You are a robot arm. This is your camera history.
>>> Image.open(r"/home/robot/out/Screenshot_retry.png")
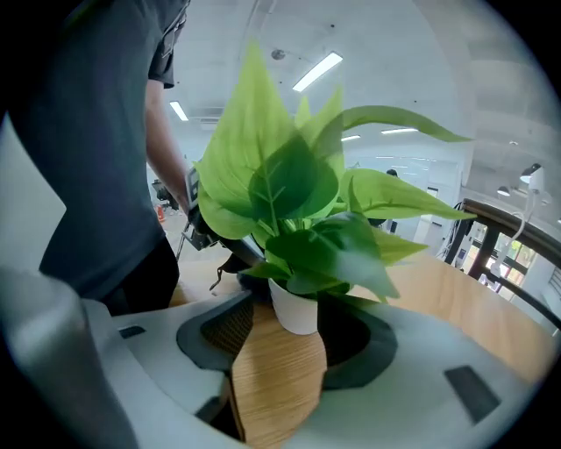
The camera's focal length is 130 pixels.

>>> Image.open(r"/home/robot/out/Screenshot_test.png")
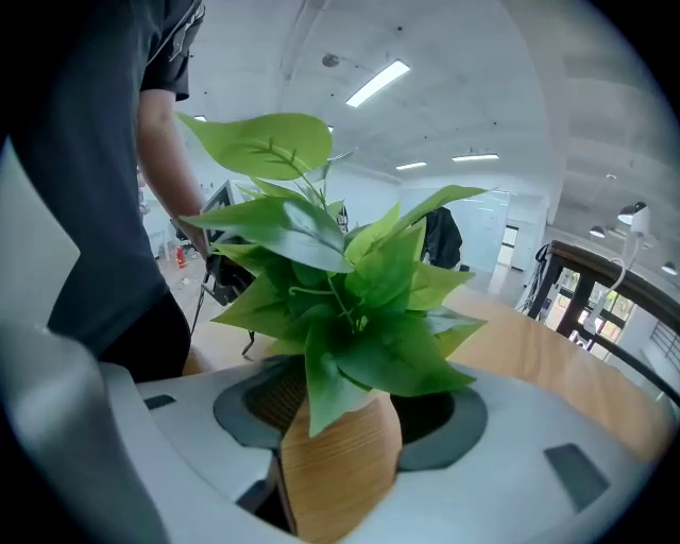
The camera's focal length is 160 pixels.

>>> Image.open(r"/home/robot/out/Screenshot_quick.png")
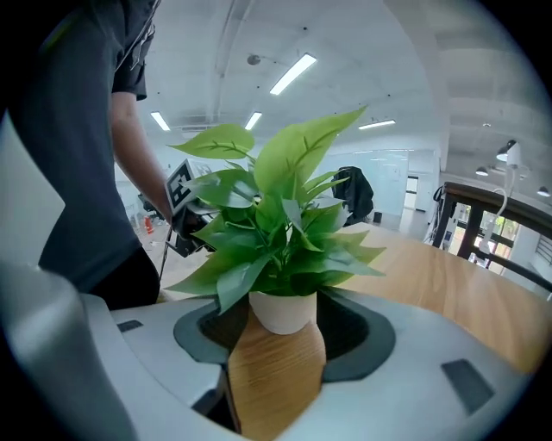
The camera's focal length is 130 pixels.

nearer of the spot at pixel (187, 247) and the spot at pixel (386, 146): the spot at pixel (187, 247)
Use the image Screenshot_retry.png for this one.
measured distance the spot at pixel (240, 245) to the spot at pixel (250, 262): 0.029 m
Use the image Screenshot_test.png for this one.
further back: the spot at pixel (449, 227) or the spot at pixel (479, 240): the spot at pixel (479, 240)
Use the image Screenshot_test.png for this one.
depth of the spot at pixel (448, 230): 1.454 m
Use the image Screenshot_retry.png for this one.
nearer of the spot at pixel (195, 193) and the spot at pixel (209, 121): the spot at pixel (195, 193)
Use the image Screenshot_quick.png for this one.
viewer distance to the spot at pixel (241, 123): 3.923 m
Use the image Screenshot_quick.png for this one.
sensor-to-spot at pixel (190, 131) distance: 3.313 m
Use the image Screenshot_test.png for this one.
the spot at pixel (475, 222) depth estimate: 3.683 m
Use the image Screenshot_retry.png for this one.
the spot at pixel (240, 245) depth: 0.176 m
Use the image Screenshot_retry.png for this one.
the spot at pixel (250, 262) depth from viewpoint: 0.181 m
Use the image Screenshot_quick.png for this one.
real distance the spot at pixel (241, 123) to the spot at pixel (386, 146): 5.227 m
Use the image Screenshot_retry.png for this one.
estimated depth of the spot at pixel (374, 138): 3.789 m
